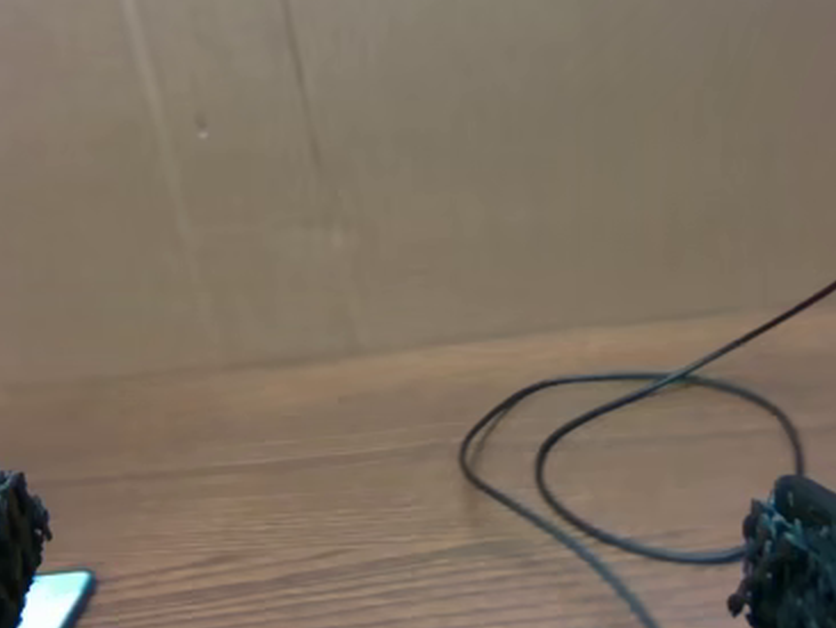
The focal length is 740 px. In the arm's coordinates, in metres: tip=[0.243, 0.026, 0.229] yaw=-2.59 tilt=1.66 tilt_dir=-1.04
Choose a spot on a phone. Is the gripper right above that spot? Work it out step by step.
Phone: at (58, 594)
Going straight down, the gripper lands: below the picture
Offset right in the picture ≈ -0.254 m
Offset up in the picture ≈ 0.263 m
Picture right, in the arm's axes = (cos(yaw), sin(yaw)) = (cos(-2.59), sin(-2.59)) = (-0.852, -0.524)
Picture up, in the arm's axes = (-sin(yaw), cos(yaw)) = (0.524, -0.852)
Move = offset right × picture right + offset up × picture up = -0.254 × (-0.852, -0.524) + 0.263 × (0.524, -0.852) = (0.354, -0.091) m
Goal = tip + move = (0.243, 0.026) + (0.354, -0.091) = (0.597, -0.065) m
Length of the move = √(0.354² + (-0.091)²) = 0.366 m
Lined up (within 0.02 m)? 0.366 ≥ 0.02, so no
